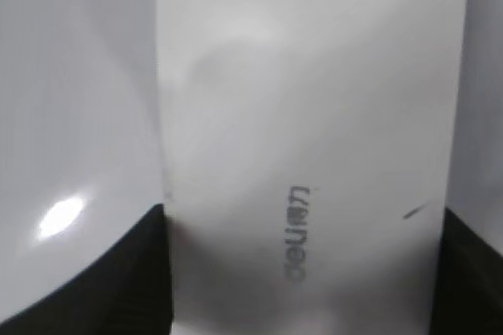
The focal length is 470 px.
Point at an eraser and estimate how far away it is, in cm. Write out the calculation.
Pixel: (309, 132)
Endpoints: (164, 151), (450, 151)
Size in pixels = 450 - 164 = 286 px
Actual size: about 5.9 cm
Distance = focal length * actual size / size in pixels = 470 * 5.9 / 286 = 9.7 cm
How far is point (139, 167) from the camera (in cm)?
13.7
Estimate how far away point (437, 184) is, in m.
0.096
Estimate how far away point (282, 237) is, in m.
0.098
